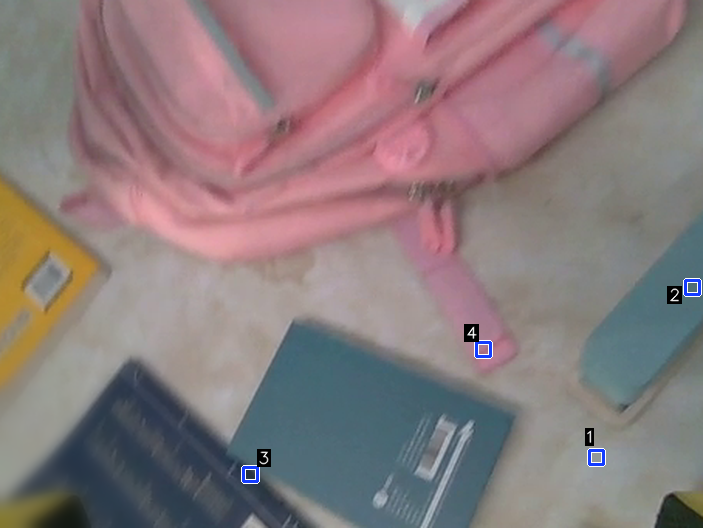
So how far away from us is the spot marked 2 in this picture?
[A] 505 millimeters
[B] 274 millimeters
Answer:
[B] 274 millimeters
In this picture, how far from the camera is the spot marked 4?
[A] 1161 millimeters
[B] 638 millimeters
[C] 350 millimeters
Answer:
[C] 350 millimeters
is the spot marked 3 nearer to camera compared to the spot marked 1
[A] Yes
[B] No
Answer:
[B] No
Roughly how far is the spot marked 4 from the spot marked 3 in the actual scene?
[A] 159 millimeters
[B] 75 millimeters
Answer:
[A] 159 millimeters
